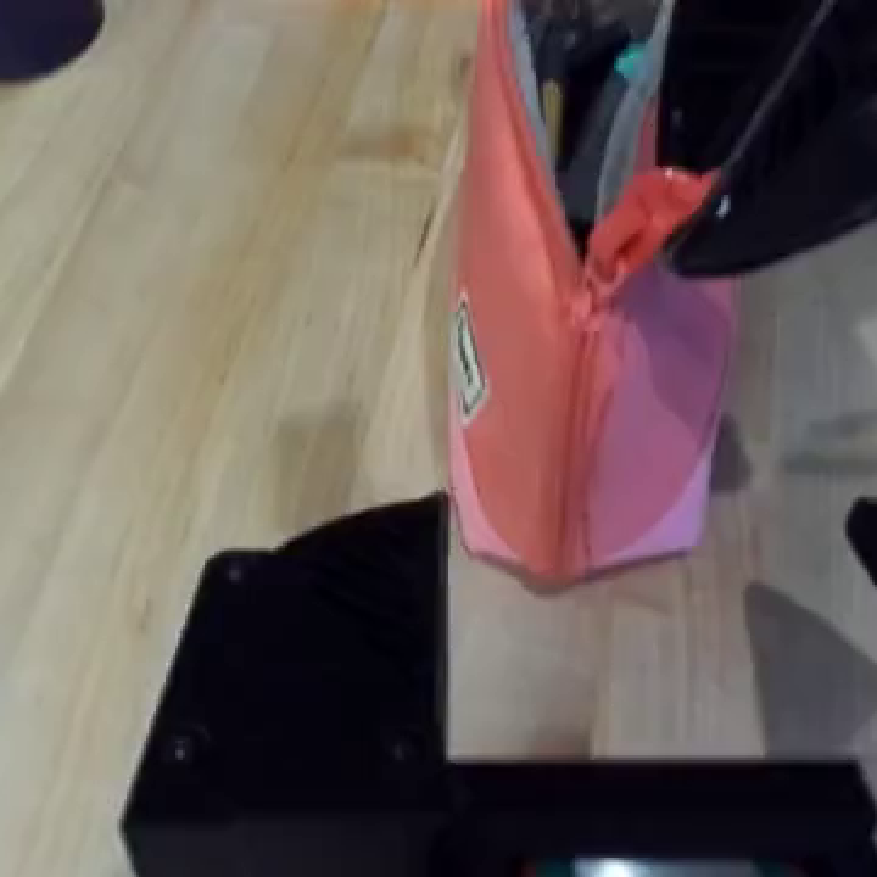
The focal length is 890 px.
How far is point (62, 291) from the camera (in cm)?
34.7
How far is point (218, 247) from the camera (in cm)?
35.3
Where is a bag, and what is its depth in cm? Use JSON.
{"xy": [590, 337], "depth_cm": 21.7}
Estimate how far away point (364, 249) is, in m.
0.349
